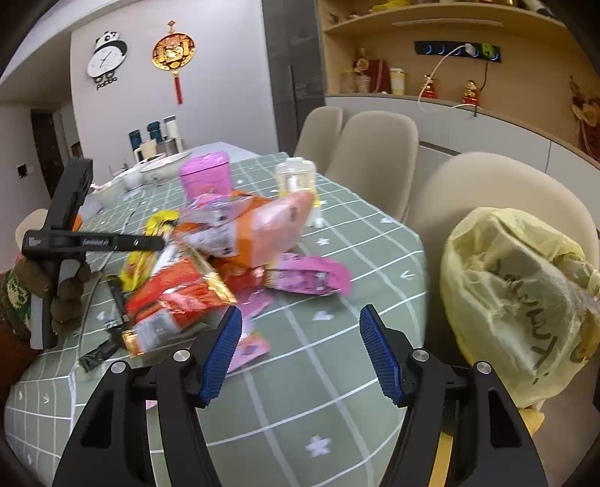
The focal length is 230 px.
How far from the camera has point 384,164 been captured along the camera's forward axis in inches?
31.09

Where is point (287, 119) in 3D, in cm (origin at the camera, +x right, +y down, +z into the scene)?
(-10.7, -111.3, 173.4)

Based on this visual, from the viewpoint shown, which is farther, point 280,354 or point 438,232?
point 438,232

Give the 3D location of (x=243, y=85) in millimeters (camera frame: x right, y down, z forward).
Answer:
(-508, -1480, 1643)

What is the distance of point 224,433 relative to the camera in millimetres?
112

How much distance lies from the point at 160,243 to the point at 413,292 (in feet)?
0.89

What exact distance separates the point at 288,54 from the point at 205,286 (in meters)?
1.89

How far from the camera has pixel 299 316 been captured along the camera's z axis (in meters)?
0.19

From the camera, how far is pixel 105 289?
0.767ft

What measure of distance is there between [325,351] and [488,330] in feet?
0.46

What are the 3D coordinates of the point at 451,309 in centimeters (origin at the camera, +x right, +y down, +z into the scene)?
(14.5, 5.6, 18.4)

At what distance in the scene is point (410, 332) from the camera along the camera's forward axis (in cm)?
17.2

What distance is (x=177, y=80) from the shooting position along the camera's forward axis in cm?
132.9

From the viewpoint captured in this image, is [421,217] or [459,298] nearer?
[459,298]

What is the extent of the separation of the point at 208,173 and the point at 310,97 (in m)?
1.45

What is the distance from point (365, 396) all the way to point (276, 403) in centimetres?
6.0

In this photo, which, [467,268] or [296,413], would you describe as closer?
[296,413]

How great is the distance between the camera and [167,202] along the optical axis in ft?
1.45

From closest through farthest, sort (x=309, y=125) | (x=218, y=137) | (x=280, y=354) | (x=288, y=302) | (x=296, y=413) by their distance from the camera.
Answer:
(x=296, y=413), (x=280, y=354), (x=288, y=302), (x=309, y=125), (x=218, y=137)

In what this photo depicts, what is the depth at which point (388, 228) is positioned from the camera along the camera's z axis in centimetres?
28.9

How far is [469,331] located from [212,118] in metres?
2.18

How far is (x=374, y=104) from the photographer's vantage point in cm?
93.1

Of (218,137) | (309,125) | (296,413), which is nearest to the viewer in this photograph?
(296,413)
